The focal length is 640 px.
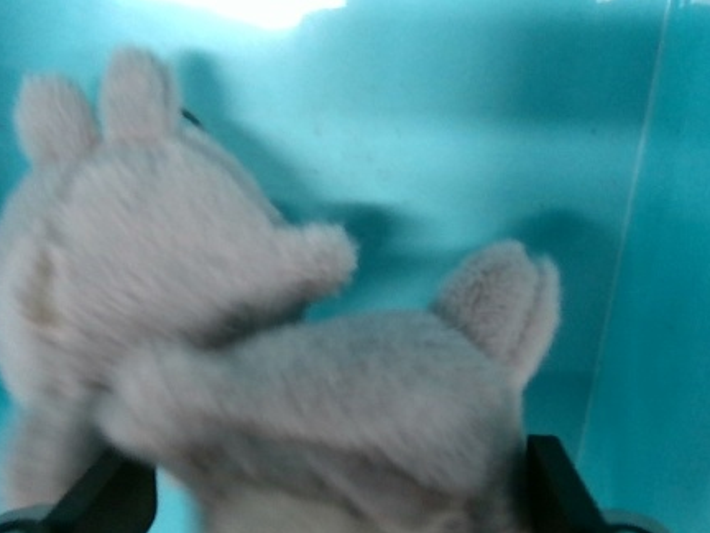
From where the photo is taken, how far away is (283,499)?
0.419 ft

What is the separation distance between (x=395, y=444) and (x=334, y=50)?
12.4 centimetres

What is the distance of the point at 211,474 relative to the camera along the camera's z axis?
0.130 m

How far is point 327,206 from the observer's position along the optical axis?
21.4 centimetres

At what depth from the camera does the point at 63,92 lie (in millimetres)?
160

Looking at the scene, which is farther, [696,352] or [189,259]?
[696,352]

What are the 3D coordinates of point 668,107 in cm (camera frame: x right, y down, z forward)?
(9.5, -4.8, 18.7)

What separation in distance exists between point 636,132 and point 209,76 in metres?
0.138

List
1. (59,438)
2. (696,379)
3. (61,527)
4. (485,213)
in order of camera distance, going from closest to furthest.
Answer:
(61,527), (59,438), (696,379), (485,213)

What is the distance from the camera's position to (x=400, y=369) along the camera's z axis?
13.0cm

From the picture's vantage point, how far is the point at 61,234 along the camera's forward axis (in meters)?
0.144

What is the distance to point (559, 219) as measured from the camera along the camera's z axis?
0.691 ft

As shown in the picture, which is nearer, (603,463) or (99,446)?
(99,446)

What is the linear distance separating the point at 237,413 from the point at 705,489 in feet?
0.405

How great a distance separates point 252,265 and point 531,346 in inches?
2.64

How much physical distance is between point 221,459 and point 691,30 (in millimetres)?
169

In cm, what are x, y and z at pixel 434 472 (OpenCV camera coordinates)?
(1.6, 4.0, 12.6)

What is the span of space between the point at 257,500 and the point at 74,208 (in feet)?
0.249

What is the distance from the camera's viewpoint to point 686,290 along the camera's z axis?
176 mm

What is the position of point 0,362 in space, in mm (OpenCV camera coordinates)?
(-81, 22, 150)

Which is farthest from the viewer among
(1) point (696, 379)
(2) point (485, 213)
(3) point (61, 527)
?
(2) point (485, 213)

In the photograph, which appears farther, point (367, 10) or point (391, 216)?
point (391, 216)

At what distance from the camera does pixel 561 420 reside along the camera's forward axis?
0.240 meters
